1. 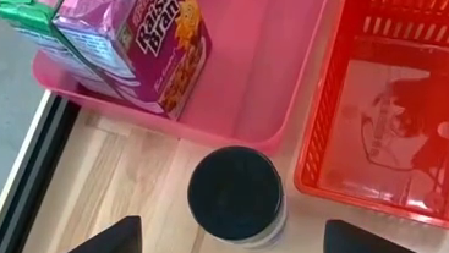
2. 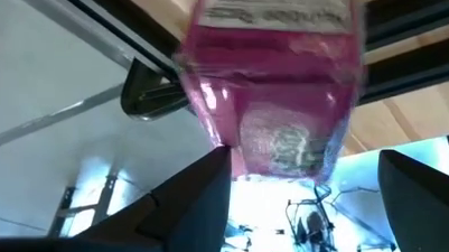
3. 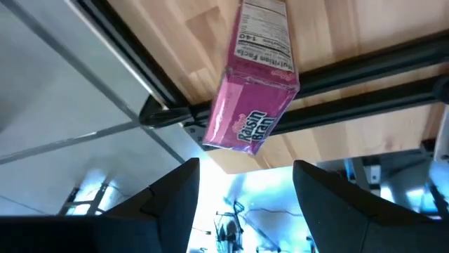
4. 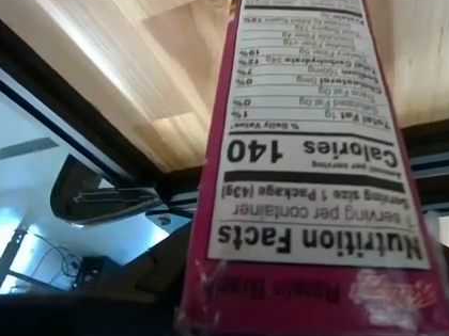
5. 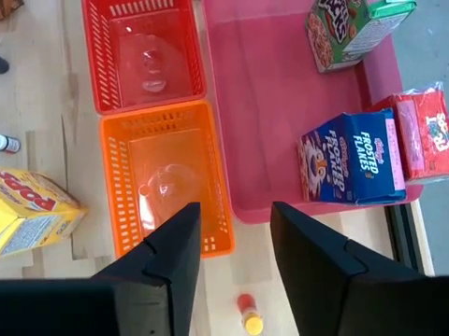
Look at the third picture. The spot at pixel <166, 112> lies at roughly 29.4cm from the camera.
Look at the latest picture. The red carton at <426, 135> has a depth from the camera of 23.3cm.
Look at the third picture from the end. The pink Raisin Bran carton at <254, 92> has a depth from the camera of 12.3cm.
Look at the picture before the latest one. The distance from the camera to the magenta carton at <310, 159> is 6.1cm.
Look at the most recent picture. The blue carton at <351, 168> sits 23.3cm from the camera.
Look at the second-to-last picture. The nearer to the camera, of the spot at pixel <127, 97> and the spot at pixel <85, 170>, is the spot at pixel <127, 97>.
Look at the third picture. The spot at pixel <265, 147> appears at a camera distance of 36.3cm.
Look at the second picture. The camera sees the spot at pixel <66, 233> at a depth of 309.0cm.
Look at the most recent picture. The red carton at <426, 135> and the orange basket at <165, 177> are 25.1cm apart.
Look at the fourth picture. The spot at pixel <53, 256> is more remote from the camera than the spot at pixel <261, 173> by 277.1cm.
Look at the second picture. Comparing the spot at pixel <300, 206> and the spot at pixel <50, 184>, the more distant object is the spot at pixel <50, 184>.
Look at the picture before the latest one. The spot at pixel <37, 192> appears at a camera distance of 207.8cm.
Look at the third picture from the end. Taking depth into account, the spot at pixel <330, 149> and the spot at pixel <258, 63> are 27.4cm apart.
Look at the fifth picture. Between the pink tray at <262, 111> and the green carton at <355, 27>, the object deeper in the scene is the pink tray.
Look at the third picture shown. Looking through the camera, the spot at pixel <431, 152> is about 30.0cm away.
